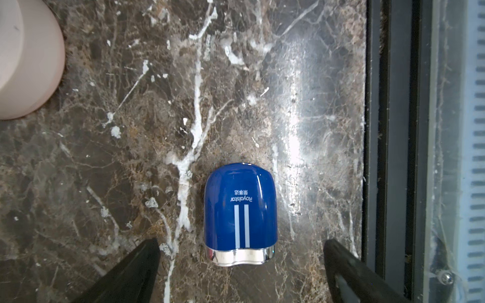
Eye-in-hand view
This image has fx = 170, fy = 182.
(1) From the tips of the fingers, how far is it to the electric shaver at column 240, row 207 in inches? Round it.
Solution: Close to 1 inch.
